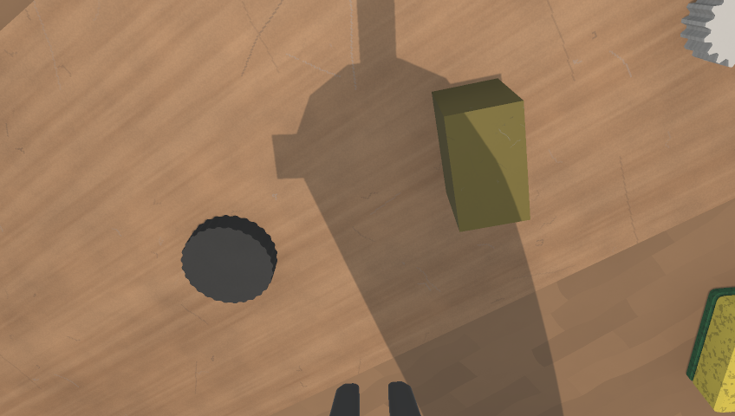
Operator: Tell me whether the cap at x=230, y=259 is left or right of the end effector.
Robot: left
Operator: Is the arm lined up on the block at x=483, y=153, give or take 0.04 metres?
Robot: nope
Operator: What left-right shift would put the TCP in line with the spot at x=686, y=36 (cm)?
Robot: 14.3 centimetres to the right
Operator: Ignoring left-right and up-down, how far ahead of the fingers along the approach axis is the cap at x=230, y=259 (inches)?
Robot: about 5.2 inches
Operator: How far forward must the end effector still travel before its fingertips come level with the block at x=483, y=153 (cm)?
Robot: about 10.2 centimetres
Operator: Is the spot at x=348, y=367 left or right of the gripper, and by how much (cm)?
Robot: 1.1 centimetres to the left
